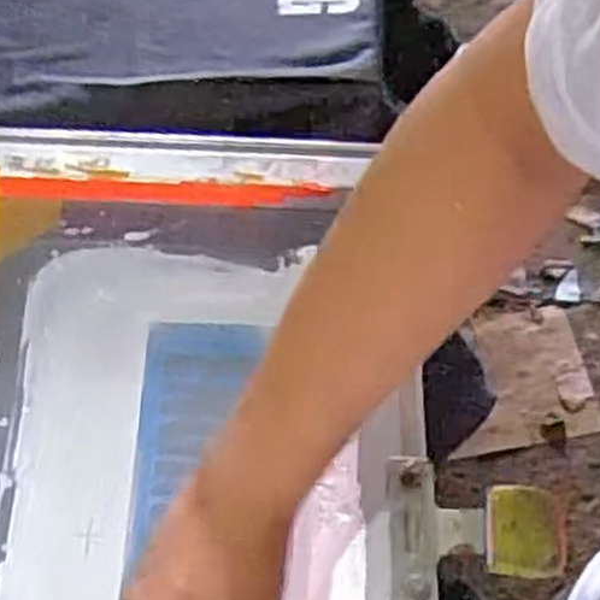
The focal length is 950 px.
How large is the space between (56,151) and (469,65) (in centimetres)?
31.6

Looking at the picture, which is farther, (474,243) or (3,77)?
(3,77)

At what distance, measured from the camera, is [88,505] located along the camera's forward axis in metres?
0.53

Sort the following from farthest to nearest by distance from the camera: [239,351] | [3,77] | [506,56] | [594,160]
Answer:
1. [3,77]
2. [239,351]
3. [506,56]
4. [594,160]

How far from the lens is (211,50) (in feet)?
2.40

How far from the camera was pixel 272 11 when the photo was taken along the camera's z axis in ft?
2.49

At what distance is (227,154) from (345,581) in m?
0.29

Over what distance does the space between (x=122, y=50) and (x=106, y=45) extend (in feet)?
0.05

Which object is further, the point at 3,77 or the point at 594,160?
the point at 3,77

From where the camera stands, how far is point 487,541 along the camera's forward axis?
0.50m

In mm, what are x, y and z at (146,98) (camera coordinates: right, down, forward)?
(-117, -152, 728)

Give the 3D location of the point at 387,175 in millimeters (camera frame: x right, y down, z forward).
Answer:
(38, -55, 429)

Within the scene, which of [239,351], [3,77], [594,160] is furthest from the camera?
[3,77]

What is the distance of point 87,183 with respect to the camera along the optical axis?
0.63 meters

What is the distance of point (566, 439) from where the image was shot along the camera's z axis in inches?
60.37

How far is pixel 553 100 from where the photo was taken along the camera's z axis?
14.00 inches

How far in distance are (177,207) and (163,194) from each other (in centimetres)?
1.4

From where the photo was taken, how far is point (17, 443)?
557mm

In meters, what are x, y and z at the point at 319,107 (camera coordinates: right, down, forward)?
(0.014, -0.145, 0.734)

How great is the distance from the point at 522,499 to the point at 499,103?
8.30 inches

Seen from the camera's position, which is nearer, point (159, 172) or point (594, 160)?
point (594, 160)

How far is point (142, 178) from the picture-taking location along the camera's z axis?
626mm

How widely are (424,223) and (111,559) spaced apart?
256 mm
